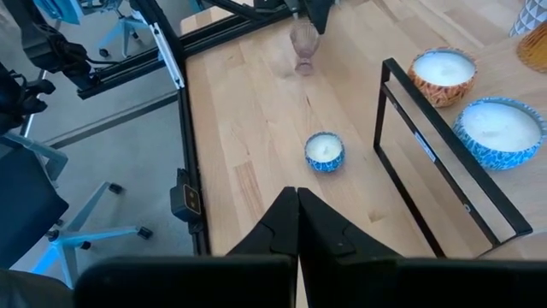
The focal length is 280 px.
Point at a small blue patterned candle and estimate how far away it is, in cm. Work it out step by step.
Position in the image: (326, 152)
Opposite edges: (305, 151), (344, 151)
Span in pixels = 344 − 305 = 39 px
True span ≈ 6.0 cm
Distance from the camera = focal length × true span ÷ span in pixels = 280 × 6.0 ÷ 39 = 43.1 cm
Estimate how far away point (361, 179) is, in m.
0.43
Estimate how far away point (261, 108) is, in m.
0.55
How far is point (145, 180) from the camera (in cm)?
160.9
